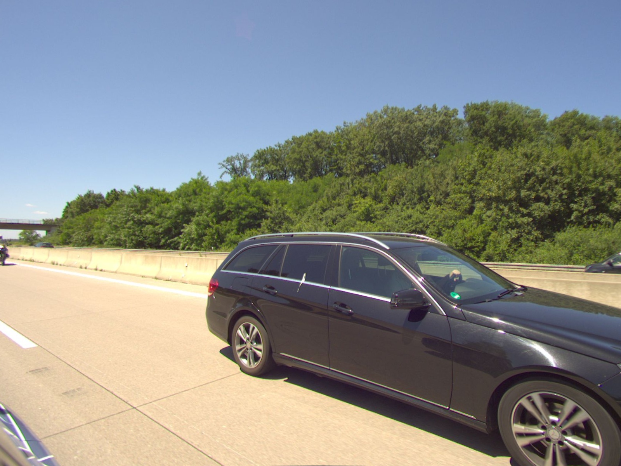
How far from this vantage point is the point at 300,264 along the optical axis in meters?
5.67

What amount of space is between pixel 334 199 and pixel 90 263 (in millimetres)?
28893

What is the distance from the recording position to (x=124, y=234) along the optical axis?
65.0 meters

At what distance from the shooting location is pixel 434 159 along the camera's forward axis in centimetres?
6050

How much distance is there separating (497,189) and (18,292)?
30186 millimetres

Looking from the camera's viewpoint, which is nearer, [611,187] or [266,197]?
[611,187]

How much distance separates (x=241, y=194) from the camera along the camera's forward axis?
57.3 m

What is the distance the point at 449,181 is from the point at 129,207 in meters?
51.6

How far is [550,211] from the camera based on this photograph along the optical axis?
94.6 feet

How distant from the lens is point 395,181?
42906 millimetres

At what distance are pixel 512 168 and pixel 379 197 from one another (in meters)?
13.4

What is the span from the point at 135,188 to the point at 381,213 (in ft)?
153

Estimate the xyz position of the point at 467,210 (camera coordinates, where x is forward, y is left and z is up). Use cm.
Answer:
(3344, -1373, 193)

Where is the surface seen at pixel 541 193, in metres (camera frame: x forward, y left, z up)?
(29.19, -17.68, 2.90)

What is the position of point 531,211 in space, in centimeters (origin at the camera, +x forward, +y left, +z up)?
(2918, -1690, 164)

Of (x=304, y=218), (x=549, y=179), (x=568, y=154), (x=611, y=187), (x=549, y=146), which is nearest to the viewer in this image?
(x=611, y=187)

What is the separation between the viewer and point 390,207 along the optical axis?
39.0 metres

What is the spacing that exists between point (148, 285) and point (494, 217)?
26.0m

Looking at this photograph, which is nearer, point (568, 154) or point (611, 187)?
point (611, 187)

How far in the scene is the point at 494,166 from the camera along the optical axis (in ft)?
111

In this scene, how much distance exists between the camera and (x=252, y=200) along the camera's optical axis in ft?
177

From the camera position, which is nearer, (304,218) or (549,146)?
(549,146)

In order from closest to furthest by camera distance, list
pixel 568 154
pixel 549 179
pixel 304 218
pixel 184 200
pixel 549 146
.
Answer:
pixel 549 179 → pixel 568 154 → pixel 549 146 → pixel 304 218 → pixel 184 200
